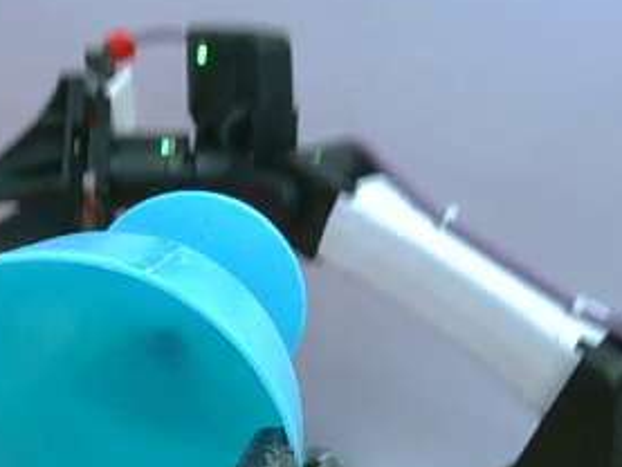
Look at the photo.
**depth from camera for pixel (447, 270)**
52.1 cm

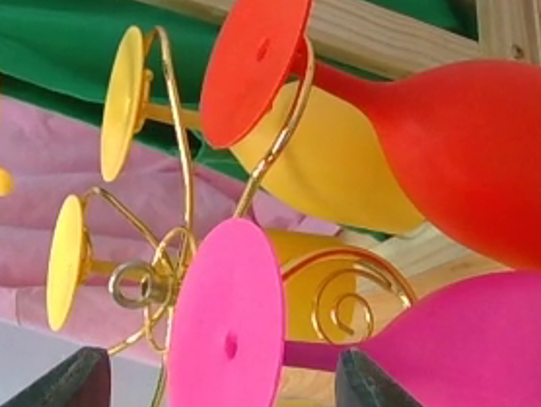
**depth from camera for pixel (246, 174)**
51.3 cm

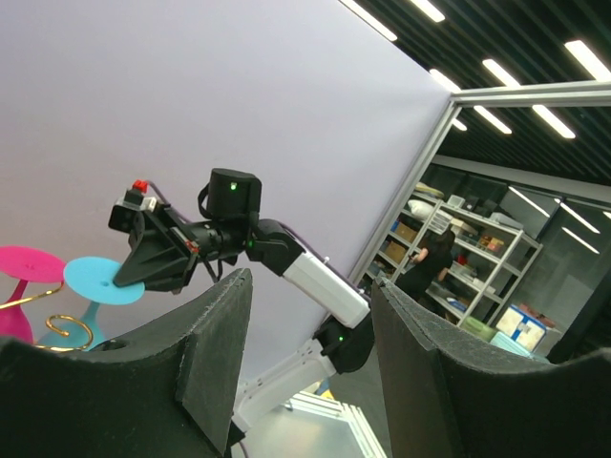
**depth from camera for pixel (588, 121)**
302.1 cm

